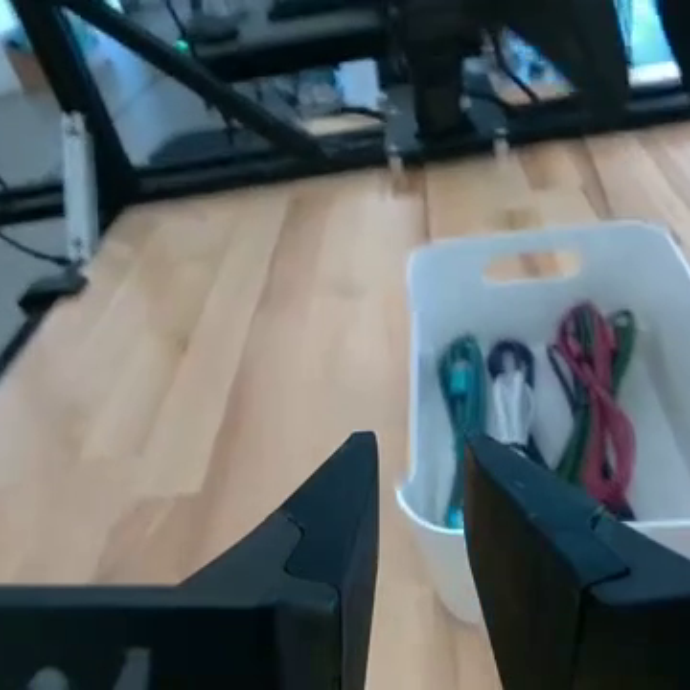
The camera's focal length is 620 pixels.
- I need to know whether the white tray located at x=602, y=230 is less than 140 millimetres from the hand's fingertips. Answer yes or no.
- No
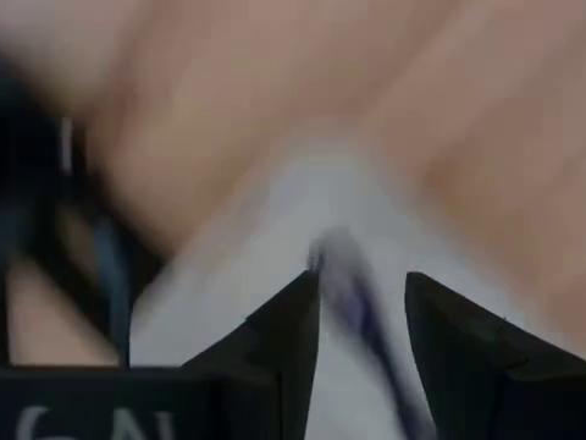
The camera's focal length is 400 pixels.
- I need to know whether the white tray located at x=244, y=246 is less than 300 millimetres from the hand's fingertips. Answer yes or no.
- Yes
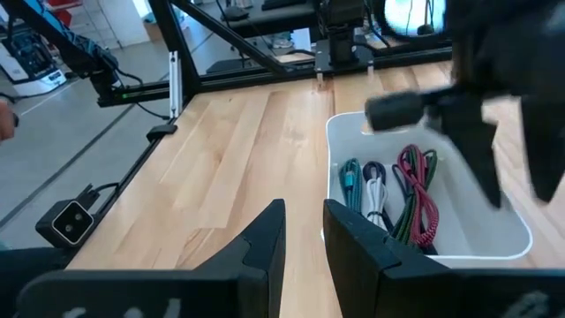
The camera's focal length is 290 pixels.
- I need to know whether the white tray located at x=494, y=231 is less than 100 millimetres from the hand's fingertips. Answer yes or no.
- No
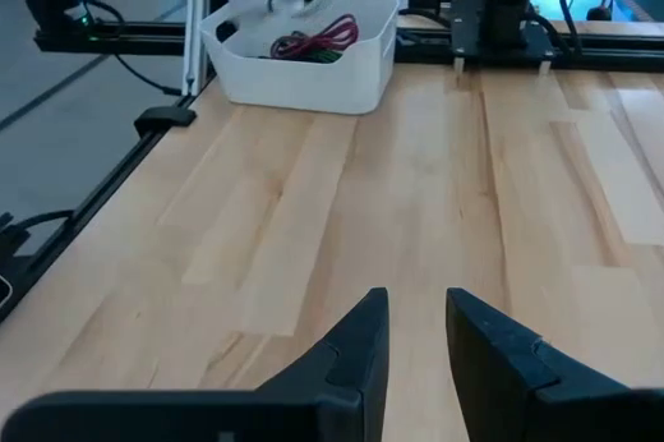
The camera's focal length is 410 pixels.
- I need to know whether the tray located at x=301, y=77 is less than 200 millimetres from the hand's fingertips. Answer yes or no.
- No
